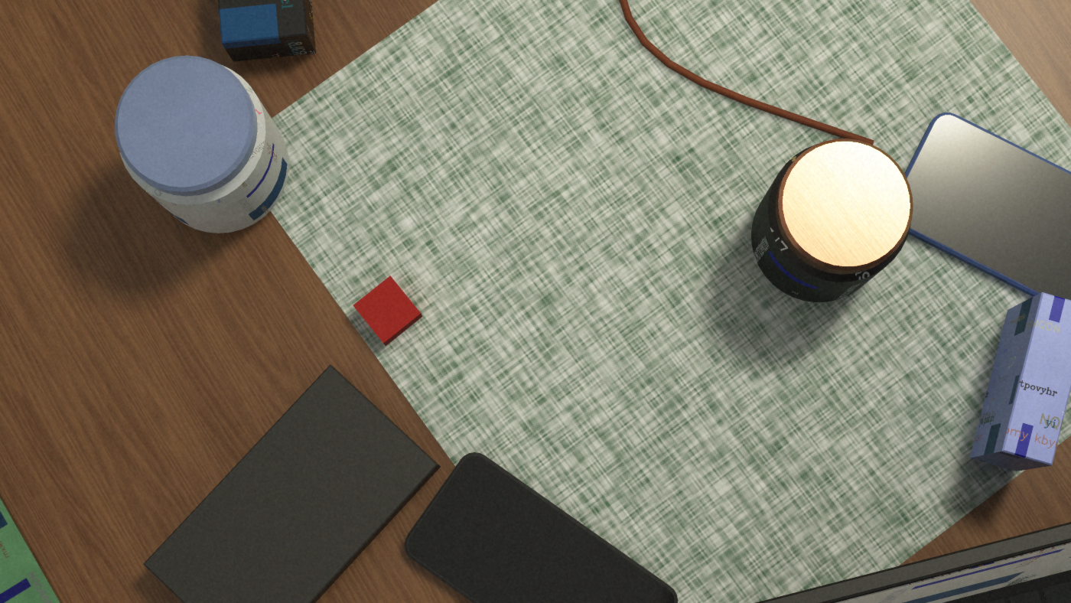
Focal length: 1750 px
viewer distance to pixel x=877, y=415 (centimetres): 98.0
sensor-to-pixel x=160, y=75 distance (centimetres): 89.7
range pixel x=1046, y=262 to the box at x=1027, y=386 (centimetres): 10.3
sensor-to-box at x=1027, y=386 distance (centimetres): 91.1
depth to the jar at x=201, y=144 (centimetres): 89.2
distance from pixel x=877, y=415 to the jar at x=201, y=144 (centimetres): 39.9
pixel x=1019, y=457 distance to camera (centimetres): 91.1
